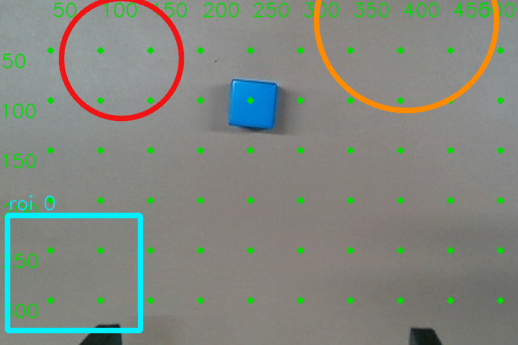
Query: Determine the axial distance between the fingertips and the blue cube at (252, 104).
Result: Approximately 375 millimetres
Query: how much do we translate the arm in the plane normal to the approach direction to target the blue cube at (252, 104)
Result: Left: 40 millimetres, up: 80 millimetres
